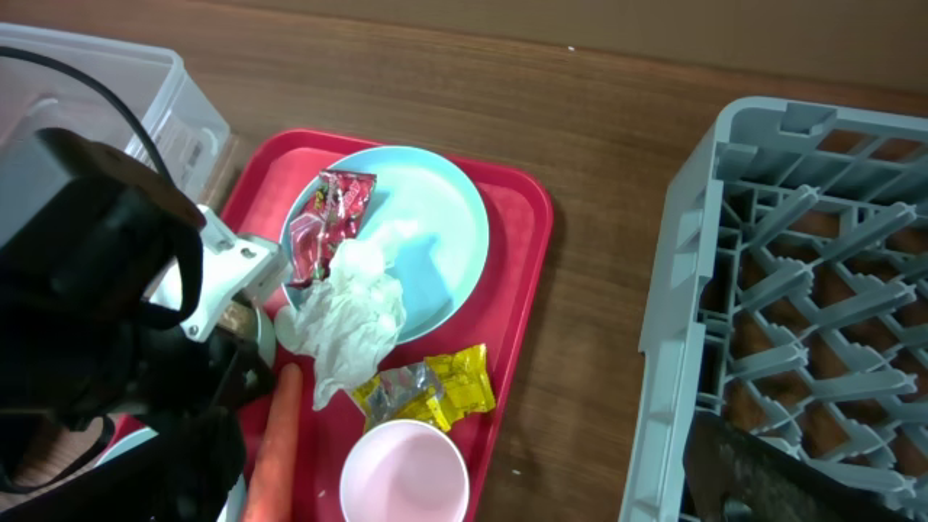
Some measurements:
**Question:** If a wipe transition reveals the image starting from the left edge, is the gripper revealed before or after the white tissue?
a: before
b: after
**Answer:** b

**Question:** If the gripper slid straight sideways into the white tissue, which side of the white tissue, as the camera sees it, would take the hit, right or left?
a: right
b: left
**Answer:** a

